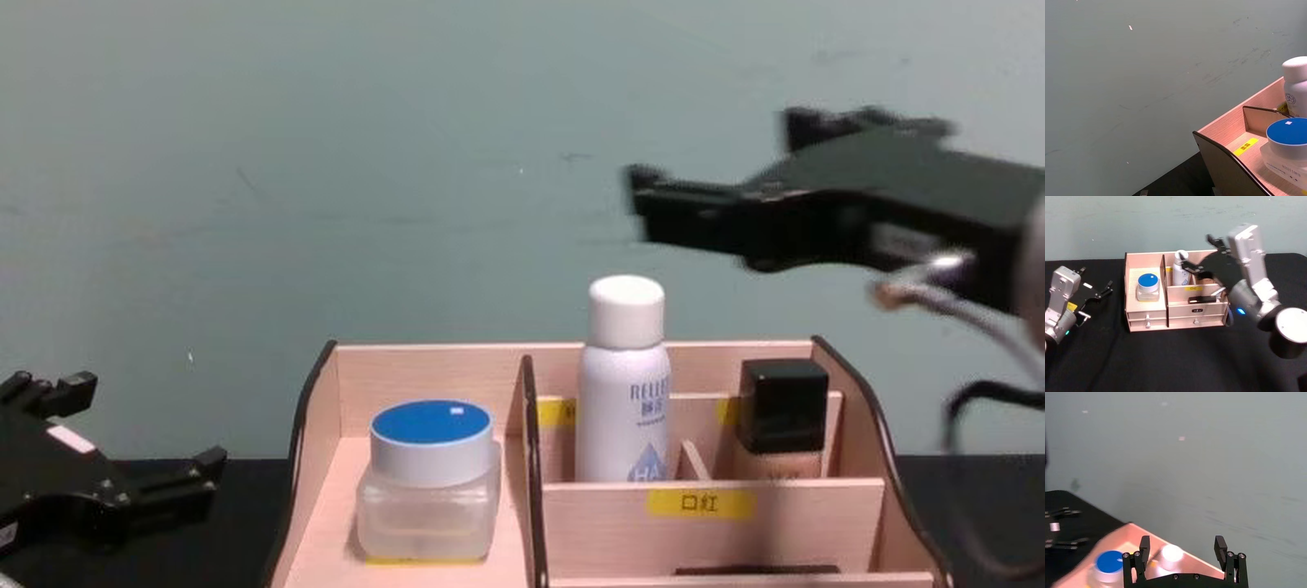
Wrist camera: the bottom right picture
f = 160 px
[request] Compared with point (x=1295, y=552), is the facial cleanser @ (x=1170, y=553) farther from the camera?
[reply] No.
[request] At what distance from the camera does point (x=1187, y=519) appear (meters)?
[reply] 0.515 m.
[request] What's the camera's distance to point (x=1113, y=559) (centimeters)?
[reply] 26.8 cm.
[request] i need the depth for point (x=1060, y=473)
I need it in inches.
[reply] 30.9 in.
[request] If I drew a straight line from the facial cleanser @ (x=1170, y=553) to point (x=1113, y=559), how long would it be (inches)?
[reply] 3.9 in.
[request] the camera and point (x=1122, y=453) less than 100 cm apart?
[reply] Yes.
